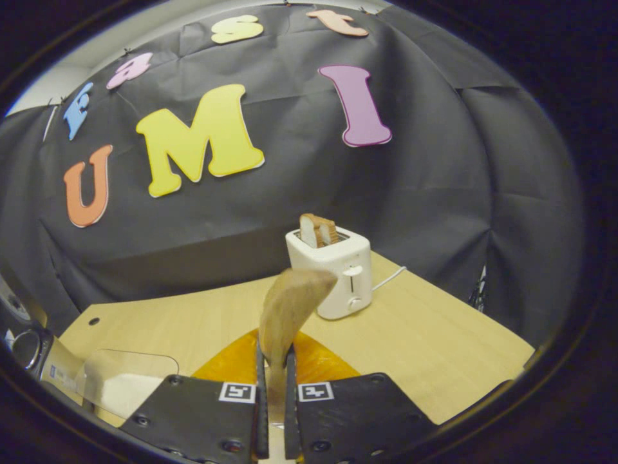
Q: What distance separates the point at (176, 110) from the camera? Give it in centimeters.
A: 43.7 centimetres
Q: Could you estimate how far the point at (206, 208) is from the camera? Give it in centimeters.
A: 51.6 centimetres
Q: At what distance from the camera does the point at (170, 277) appear? Give it in centimeters.
A: 54.0 centimetres
Q: What distance separates the point at (135, 154) from the camera? Give it in centimeters.
A: 44.8 centimetres
Q: Looking at this photo, what's the depth of the point at (143, 173)? Give it in centimeters.
A: 46.6 centimetres
Q: Estimate depth: the point at (131, 254). Give it in centimeters.
A: 49.4 centimetres
Q: Quick one: depth of the point at (400, 185)? Give it in centimeters.
A: 56.9 centimetres
